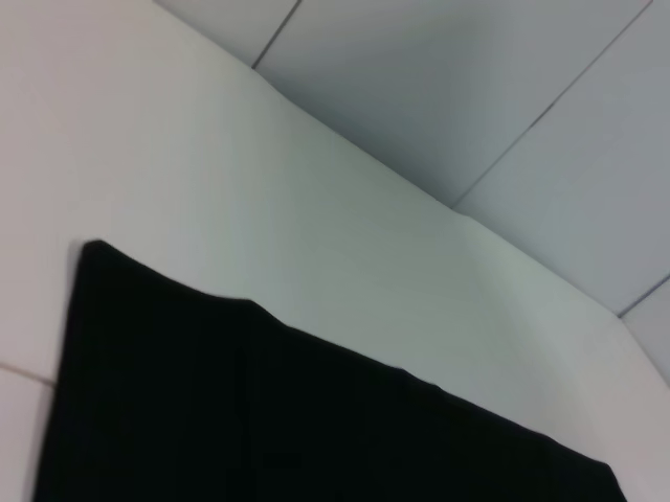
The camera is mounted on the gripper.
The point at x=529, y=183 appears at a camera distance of 0.925 meters.
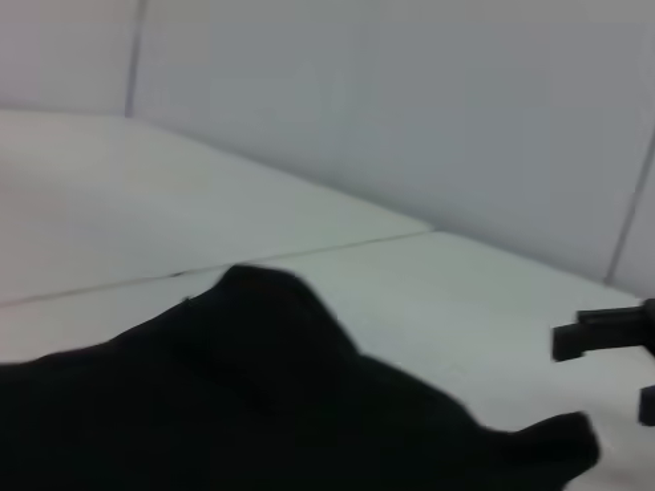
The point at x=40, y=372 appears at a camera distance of 0.396 meters.
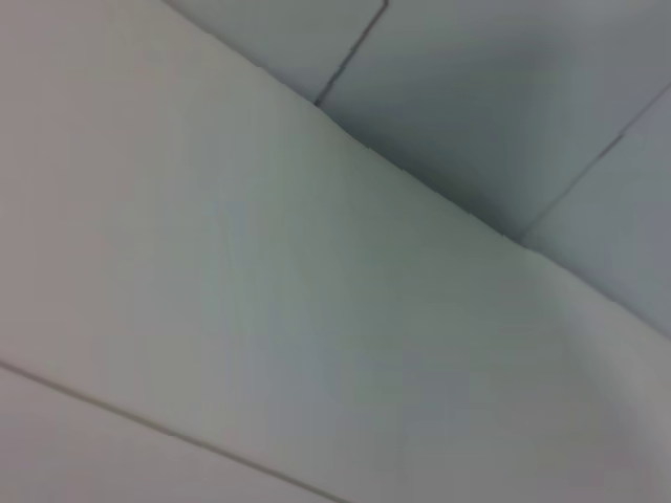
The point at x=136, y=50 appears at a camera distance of 0.603 meters.
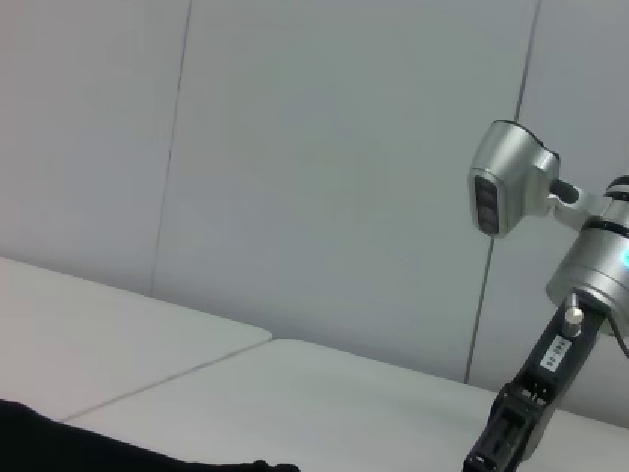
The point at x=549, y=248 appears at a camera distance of 0.854 meters.
